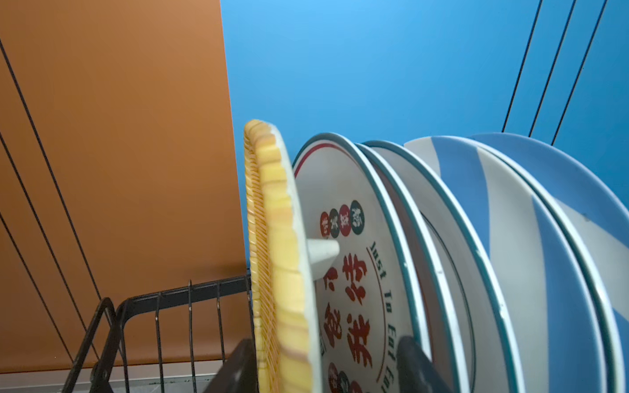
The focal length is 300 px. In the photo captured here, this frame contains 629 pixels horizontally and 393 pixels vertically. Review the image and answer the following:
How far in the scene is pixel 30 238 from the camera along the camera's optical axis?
15.10 inches

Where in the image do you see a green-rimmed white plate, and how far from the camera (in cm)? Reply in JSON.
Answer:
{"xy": [445, 238], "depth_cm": 11.7}

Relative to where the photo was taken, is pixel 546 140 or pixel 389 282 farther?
pixel 546 140

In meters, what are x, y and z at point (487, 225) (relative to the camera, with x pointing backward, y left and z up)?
(-0.150, -0.089, -0.014)

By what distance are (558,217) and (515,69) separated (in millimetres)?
272

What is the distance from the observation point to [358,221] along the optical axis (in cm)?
13.2

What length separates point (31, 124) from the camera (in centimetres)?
32.1

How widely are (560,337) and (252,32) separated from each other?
1.019 ft

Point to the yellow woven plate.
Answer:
[275,270]

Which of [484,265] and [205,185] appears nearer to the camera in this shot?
[484,265]

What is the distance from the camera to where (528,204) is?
0.130 metres

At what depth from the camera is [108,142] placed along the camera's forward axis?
0.333 meters

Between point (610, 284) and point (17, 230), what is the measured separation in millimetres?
552

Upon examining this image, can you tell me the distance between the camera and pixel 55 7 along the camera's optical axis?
27.3cm

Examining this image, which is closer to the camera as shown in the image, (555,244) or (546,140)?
(555,244)

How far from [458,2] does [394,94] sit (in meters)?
0.102

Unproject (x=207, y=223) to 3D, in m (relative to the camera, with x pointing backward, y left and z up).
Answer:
(-0.387, 0.135, -0.031)

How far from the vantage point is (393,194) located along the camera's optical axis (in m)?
0.120

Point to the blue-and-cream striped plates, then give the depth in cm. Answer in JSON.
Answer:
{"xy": [510, 246], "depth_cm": 13.8}

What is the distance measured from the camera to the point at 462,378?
92 millimetres
